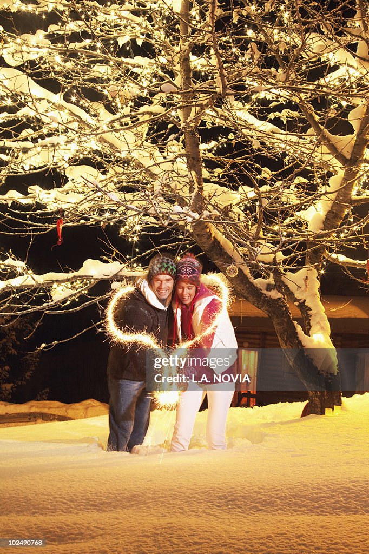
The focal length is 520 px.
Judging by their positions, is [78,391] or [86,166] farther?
[78,391]

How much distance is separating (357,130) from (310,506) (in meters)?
4.59

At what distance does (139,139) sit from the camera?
6094 mm

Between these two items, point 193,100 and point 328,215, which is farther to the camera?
point 328,215

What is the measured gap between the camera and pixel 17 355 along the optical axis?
1398cm

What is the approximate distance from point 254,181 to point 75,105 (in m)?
2.64

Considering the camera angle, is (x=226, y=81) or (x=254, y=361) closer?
(x=226, y=81)

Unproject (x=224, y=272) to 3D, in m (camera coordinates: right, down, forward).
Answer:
(0.49, -0.05, 6.39)

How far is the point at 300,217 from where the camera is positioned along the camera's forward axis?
7258 mm

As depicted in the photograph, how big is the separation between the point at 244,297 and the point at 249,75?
2.82 meters

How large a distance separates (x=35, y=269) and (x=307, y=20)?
12322mm

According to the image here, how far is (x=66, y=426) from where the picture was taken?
6980 mm

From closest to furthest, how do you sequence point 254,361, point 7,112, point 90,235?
point 7,112
point 254,361
point 90,235

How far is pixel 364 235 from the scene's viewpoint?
586cm

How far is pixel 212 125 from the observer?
25.5 feet

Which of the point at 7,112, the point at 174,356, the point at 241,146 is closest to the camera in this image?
the point at 174,356

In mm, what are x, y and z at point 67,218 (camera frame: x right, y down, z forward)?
(-1359, -678, 6031)

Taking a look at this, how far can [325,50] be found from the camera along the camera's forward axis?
5625 millimetres

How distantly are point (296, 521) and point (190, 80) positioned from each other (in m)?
4.23

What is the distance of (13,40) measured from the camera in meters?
5.48

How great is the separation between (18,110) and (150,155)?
2.53 metres

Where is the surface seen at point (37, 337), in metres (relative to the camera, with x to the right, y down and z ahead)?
(-4.48, 1.83, 15.73)

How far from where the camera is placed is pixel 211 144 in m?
7.13
